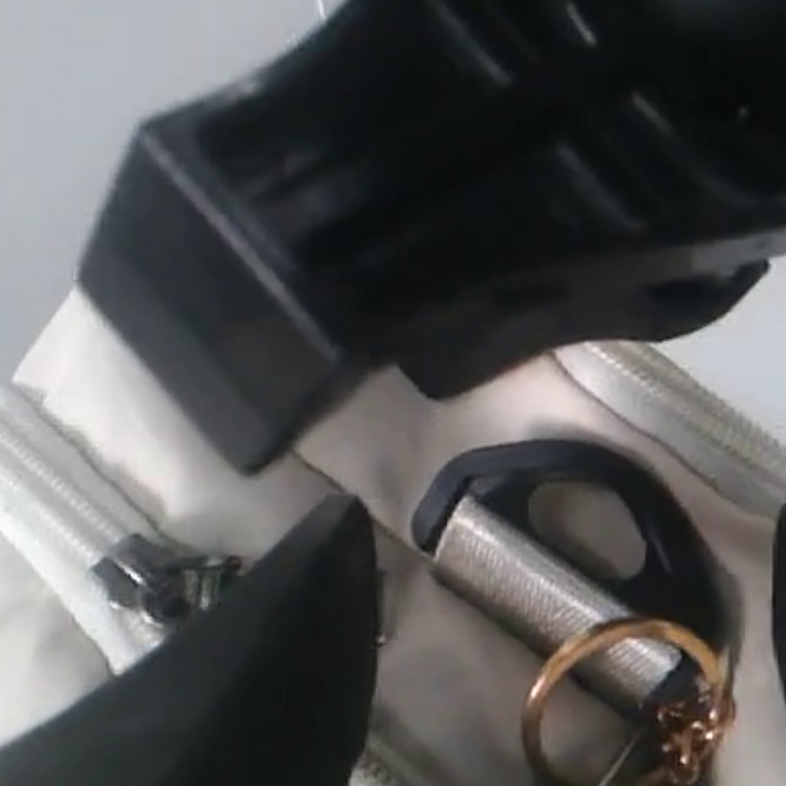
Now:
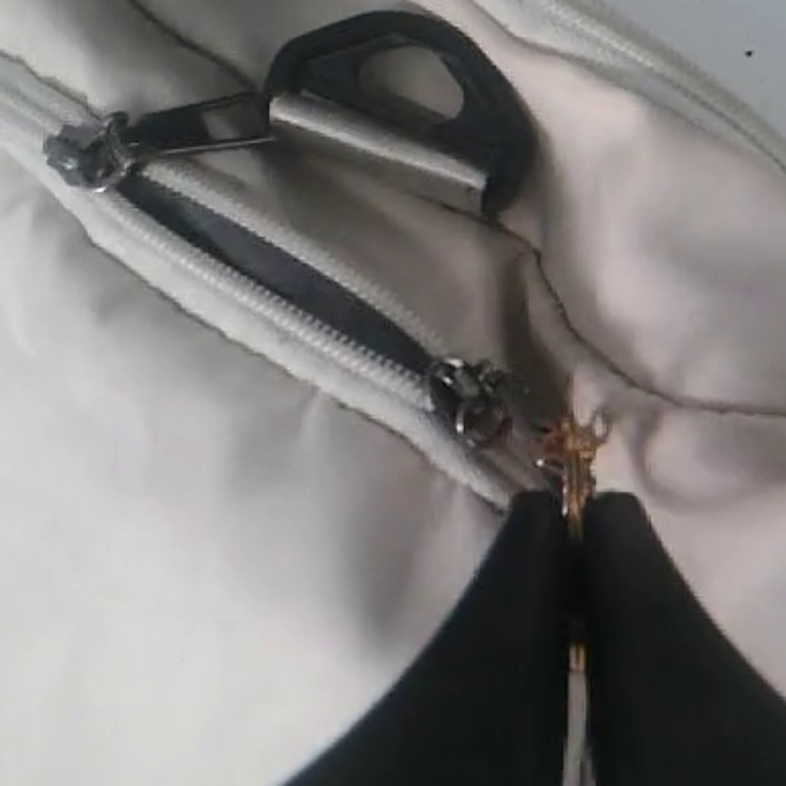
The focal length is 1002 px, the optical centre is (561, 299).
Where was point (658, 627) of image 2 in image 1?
on the gripper
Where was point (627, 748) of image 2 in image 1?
on the gripper
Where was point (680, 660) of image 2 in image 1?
on the gripper
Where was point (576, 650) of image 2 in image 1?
on the gripper
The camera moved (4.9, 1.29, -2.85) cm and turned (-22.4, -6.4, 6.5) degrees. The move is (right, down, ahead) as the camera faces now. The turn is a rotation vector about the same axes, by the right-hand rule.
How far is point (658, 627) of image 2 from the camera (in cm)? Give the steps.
Match in image 1: it moves with the camera, so can't triangulate
Estimated depth ≈ 8.6 cm
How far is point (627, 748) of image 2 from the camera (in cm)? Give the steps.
Match in image 1: it moves with the camera, so can't triangulate
Estimated depth ≈ 7.1 cm
